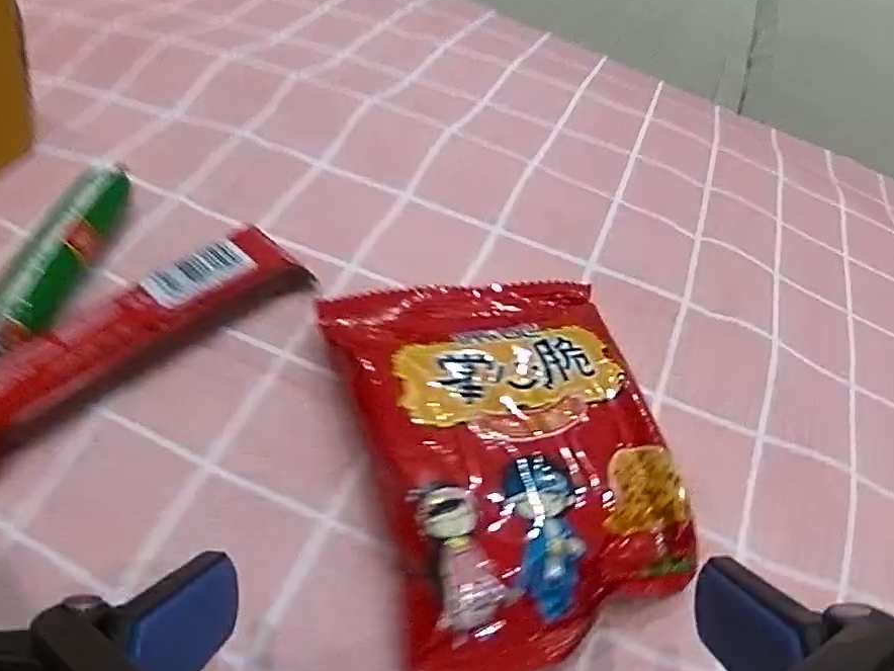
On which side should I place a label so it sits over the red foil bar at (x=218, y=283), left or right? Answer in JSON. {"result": "left"}
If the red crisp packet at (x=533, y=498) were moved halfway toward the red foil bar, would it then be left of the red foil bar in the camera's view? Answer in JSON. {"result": "no"}
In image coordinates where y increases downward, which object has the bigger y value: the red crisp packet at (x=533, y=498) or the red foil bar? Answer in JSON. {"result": "the red crisp packet"}
